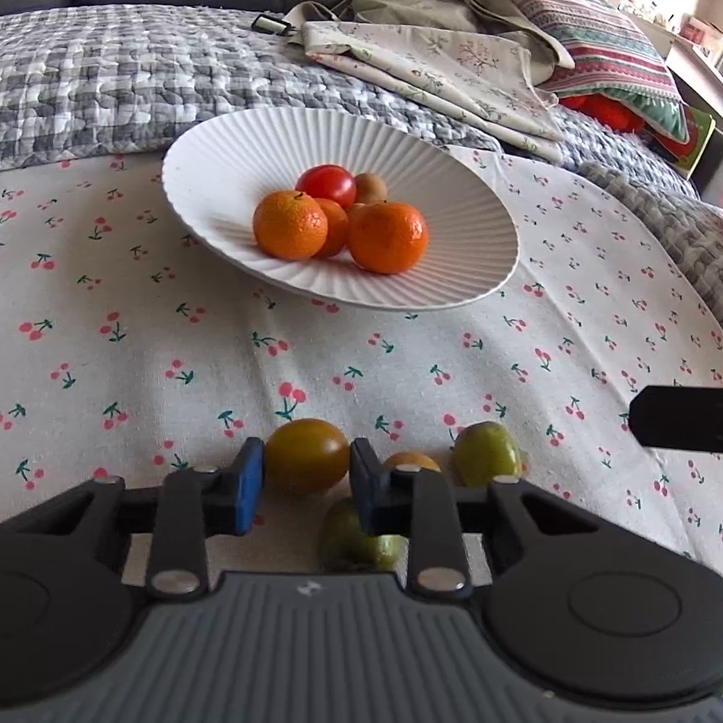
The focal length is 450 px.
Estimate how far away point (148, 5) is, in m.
0.555
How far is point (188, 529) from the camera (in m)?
0.076
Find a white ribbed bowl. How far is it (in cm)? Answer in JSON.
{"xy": [217, 177], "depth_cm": 25.4}
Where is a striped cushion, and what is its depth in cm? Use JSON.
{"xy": [610, 38], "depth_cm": 47.1}
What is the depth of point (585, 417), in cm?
21.7
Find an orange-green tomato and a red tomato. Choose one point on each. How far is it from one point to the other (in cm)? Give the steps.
Orange-green tomato: pixel (307, 461), depth ≈ 14.1 cm
Red tomato: pixel (326, 186), depth ≈ 26.1 cm
Gap in the image plane ≈ 13.3 cm
Depth gap = 26.1 - 14.1 = 12.0 cm
Total distance = √(gap in the image plane² + depth gap²) = √(13.3² + 12.0²) = 17.9 cm
